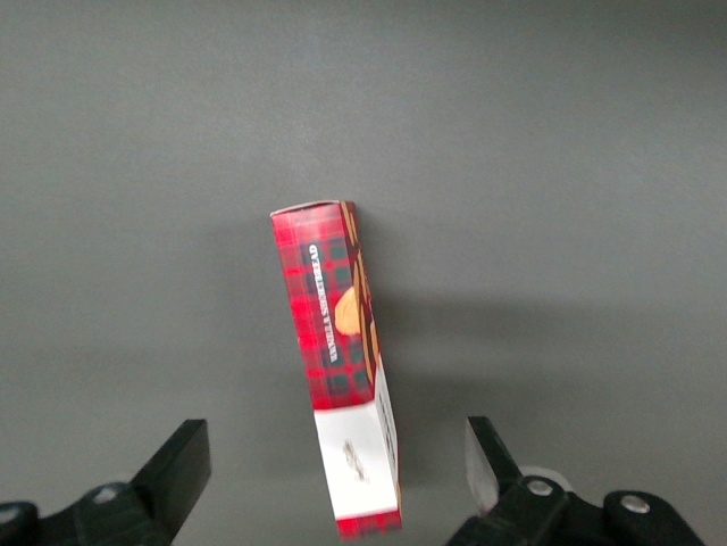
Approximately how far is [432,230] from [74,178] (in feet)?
0.948

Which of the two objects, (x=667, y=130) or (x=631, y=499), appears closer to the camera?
(x=631, y=499)

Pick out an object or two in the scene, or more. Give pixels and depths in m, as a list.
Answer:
- box [337, 374]: 0.267 m

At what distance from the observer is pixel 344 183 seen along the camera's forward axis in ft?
1.134

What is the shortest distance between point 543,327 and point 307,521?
269 mm

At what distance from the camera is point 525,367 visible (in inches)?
14.40

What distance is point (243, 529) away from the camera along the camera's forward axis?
39.8 centimetres

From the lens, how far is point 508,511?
0.094 metres

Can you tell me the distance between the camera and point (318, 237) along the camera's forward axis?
257 mm

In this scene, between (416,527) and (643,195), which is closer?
(643,195)

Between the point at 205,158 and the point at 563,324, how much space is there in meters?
0.317

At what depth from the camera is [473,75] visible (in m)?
0.330

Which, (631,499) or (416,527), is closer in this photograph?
(631,499)

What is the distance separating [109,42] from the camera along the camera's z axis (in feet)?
1.092

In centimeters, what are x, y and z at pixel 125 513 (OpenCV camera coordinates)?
(-5.3, 5.2, 9.7)

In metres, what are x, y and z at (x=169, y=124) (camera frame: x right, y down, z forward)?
(-0.153, -0.120, 0.342)

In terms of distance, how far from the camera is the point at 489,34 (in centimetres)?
32.5

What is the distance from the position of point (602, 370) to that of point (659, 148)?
0.180m
